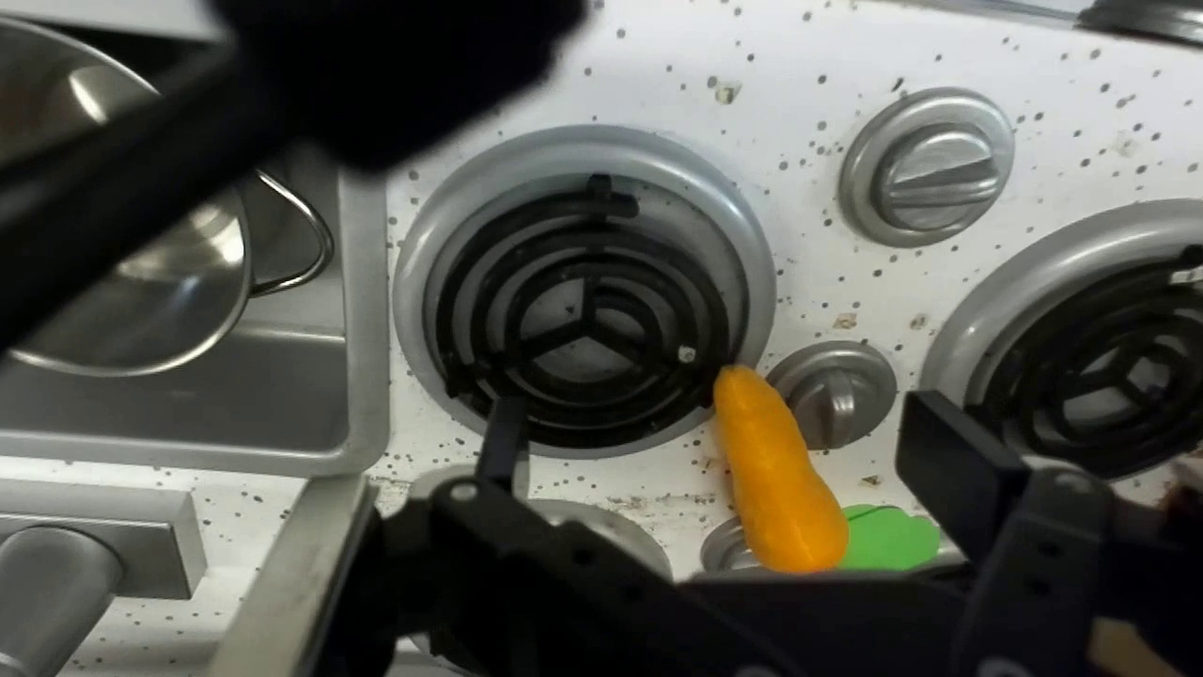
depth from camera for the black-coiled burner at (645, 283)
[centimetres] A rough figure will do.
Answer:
The depth of the black-coiled burner at (645, 283) is 22 centimetres.
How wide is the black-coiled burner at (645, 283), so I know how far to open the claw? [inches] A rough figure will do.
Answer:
To grasp the black-coiled burner at (645, 283), the gripper must open about 4 inches.
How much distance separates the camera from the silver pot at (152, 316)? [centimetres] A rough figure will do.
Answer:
The silver pot at (152, 316) appears at a camera distance of 26 centimetres.
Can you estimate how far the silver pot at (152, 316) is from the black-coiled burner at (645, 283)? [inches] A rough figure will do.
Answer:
distance from the black-coiled burner at (645, 283) to the silver pot at (152, 316) is roughly 7 inches
